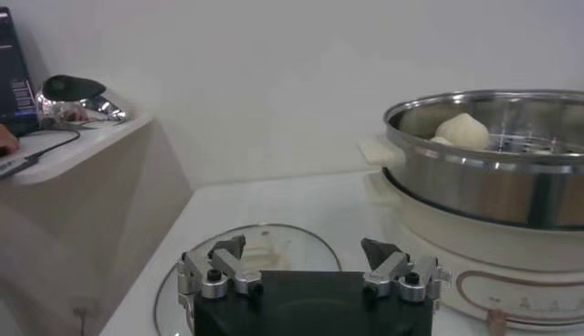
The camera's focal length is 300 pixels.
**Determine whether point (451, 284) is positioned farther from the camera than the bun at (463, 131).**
No.

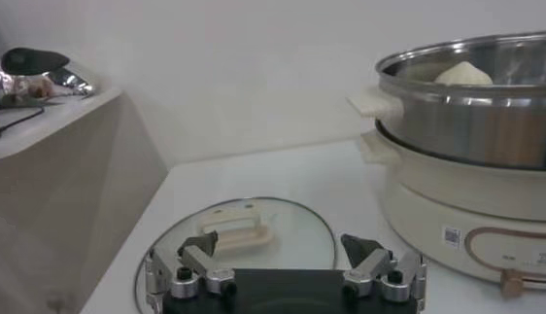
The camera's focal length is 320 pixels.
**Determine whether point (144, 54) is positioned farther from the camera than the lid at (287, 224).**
Yes.

